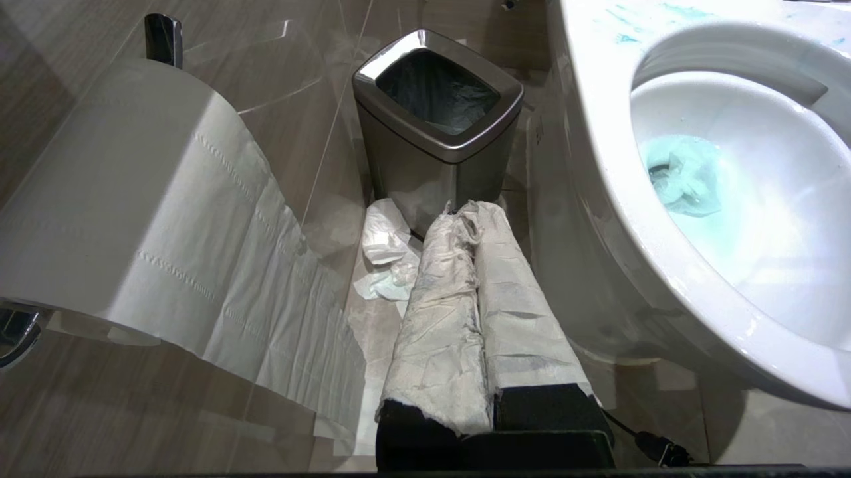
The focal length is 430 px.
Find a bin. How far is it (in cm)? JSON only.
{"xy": [439, 98], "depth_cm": 72.4}
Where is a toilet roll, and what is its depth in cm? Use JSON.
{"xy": [155, 246], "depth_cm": 15.6}
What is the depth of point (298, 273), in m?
0.292
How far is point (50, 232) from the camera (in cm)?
13.9
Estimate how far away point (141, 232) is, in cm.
15.2
